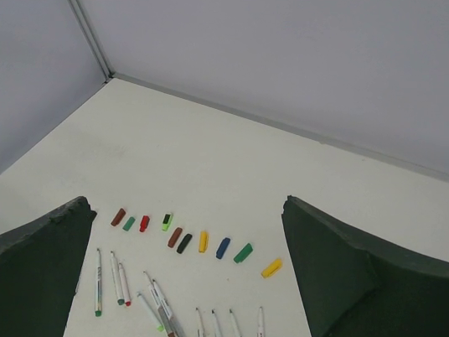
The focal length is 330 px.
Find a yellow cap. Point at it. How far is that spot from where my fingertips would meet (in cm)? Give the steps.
Where the fingertips would meet: pixel (187, 202), depth: about 14.9 cm
Yellow cap: pixel (276, 266), depth: about 56.7 cm
Ahead = object depth - fingertip depth = 56.7 - 14.9 = 41.8 cm
Right of the fingertips: about 15.0 cm
Down from the fingertips: about 16.0 cm
Total distance = sqrt(ahead^2 + right^2 + down^2) = sqrt(41.8^2 + 15.0^2 + 16.0^2) = 47.2 cm
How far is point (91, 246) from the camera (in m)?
0.676
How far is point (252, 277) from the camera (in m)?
0.567
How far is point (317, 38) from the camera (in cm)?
59.7
